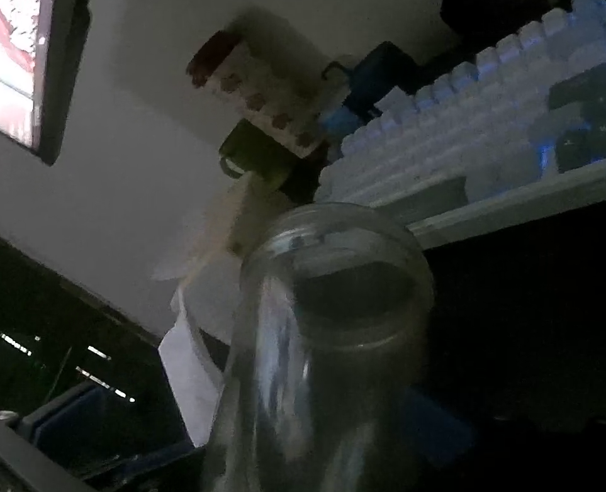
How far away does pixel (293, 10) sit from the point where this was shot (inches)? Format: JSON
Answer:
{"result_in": 19.0}
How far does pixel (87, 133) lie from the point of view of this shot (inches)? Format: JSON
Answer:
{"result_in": 33.9}
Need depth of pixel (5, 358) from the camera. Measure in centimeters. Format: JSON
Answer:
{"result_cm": 111.9}
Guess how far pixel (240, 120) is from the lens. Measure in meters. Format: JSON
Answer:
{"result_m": 0.687}
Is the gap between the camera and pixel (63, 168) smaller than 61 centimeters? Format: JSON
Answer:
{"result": false}
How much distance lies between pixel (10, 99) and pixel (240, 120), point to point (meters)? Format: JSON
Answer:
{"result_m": 0.388}
